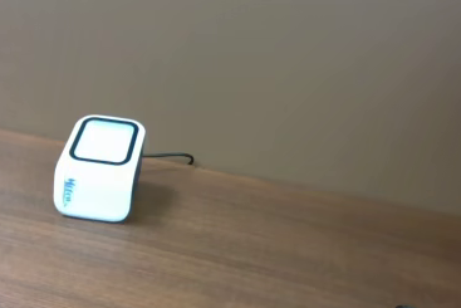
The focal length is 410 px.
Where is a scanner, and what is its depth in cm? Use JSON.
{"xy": [101, 169], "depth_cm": 45.8}
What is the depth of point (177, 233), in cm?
47.1
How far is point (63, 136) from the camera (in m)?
0.676
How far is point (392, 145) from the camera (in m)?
0.573
